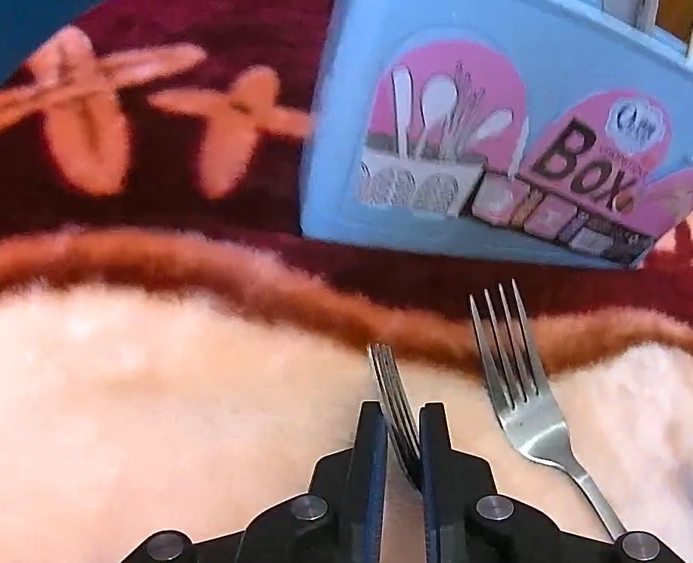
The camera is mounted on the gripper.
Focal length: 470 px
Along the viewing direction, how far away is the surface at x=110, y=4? 11.7 in
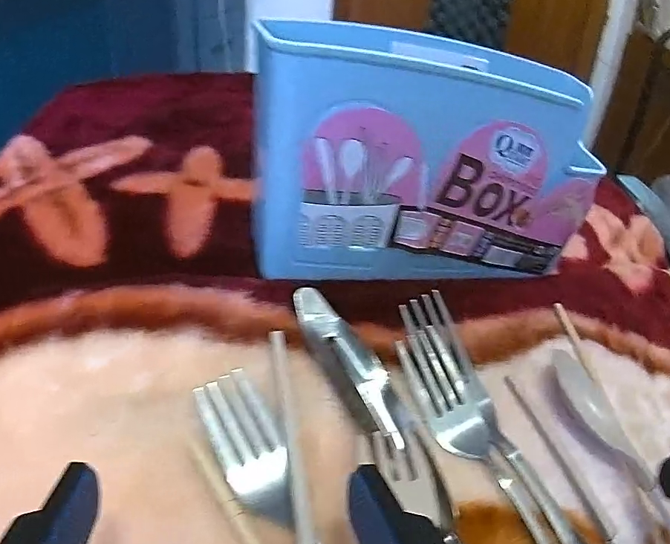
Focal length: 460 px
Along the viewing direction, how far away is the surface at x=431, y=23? 49.7 in
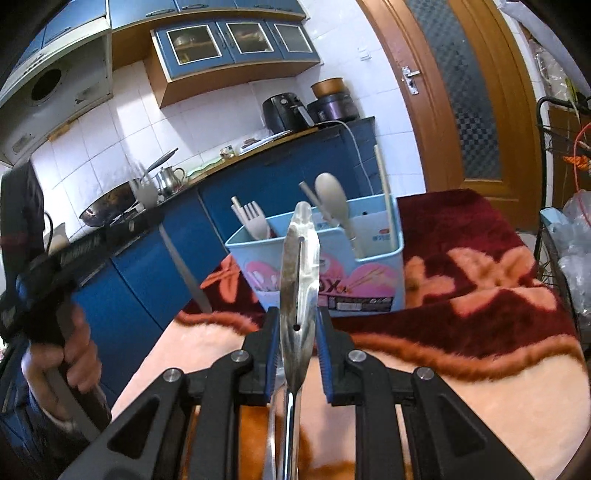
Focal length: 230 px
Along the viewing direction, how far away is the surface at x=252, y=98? 48.6 in
